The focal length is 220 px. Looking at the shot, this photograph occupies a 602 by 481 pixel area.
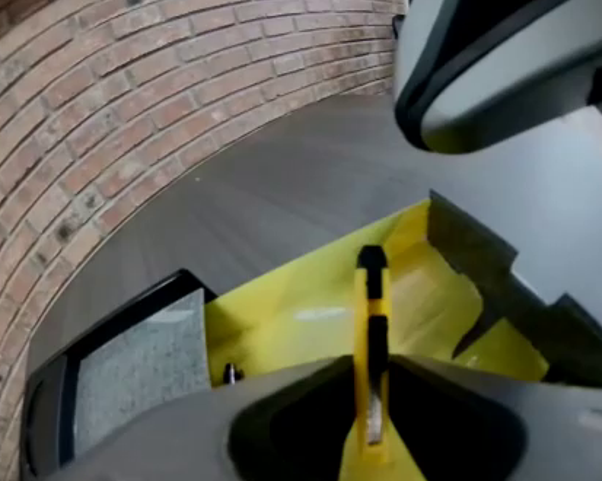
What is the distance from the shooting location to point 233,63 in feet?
1.70

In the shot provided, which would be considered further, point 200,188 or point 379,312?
point 200,188

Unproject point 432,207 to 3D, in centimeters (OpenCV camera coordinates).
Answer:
(10.2, -2.7, 15.2)

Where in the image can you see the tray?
[140, 375]

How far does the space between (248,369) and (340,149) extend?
355 mm

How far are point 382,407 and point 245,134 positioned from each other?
69.5 cm

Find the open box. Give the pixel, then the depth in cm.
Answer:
(279, 317), 17.5 cm

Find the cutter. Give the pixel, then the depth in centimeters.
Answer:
(370, 300), 10.1 centimeters

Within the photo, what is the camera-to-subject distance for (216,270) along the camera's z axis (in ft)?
0.85

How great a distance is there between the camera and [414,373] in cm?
7.4

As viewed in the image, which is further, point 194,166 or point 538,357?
point 194,166

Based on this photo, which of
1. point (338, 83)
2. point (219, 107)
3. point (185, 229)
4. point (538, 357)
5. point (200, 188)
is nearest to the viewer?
point (538, 357)

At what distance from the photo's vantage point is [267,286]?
0.511 feet

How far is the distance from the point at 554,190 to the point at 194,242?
0.48 m

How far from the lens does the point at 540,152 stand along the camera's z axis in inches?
7.90

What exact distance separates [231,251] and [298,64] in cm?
66.8

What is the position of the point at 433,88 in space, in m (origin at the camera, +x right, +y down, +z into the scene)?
(0.038, -0.049, 0.052)

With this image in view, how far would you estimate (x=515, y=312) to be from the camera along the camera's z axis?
0.10m

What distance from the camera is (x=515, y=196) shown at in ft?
0.57

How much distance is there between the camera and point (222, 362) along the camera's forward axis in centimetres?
16.5
